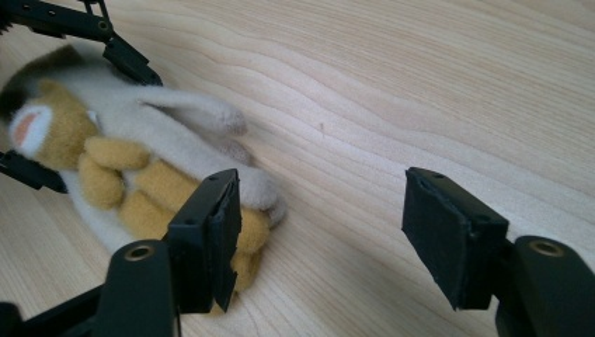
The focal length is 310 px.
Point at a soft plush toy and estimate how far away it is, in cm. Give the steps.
Location: (96, 125)
Endpoints: (107, 246), (166, 88)
Size in pixels = √((166 - 107)² + (246 - 88)²) = 169 px
Physical size ≈ 8.7 cm
Distance from the camera = focal length × physical size / size in pixels = 310 × 8.7 / 169 = 16.0 cm
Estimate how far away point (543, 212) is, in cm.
12.9
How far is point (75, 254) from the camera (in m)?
0.174
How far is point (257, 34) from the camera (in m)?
0.215
